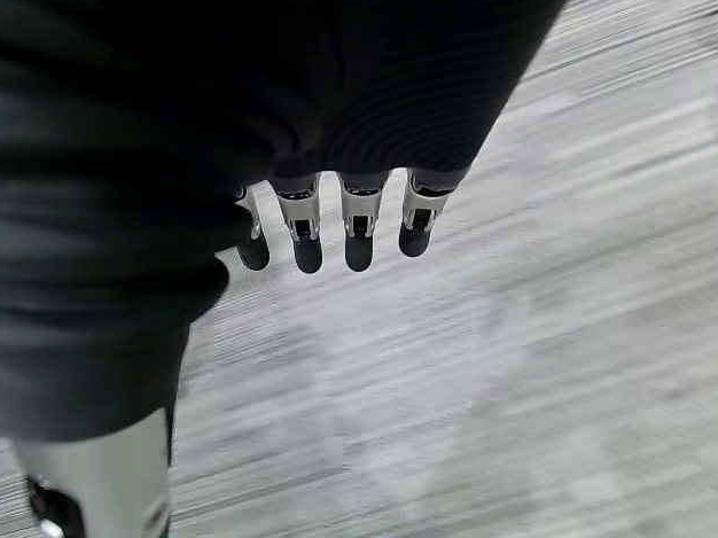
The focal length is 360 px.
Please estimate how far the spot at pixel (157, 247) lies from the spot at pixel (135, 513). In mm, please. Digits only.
52

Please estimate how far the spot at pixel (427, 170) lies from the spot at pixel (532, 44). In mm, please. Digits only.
35

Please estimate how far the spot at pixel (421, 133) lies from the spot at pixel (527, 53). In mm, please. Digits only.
21

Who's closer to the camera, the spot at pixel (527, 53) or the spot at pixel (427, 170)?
spot at pixel (527, 53)

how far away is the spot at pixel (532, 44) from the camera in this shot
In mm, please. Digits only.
65

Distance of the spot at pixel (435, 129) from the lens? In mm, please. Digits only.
72

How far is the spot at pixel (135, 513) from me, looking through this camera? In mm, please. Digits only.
65

